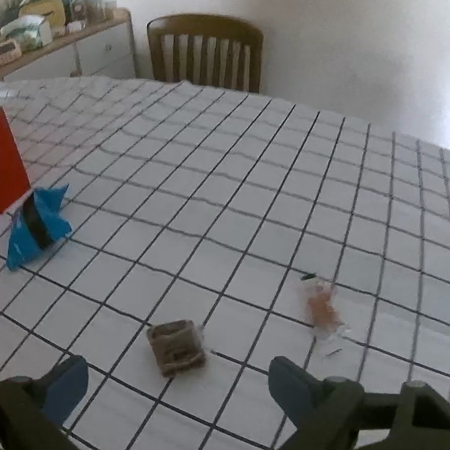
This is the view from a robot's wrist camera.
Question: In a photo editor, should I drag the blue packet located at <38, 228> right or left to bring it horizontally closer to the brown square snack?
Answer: right

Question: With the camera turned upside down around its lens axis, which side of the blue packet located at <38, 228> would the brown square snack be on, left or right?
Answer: left

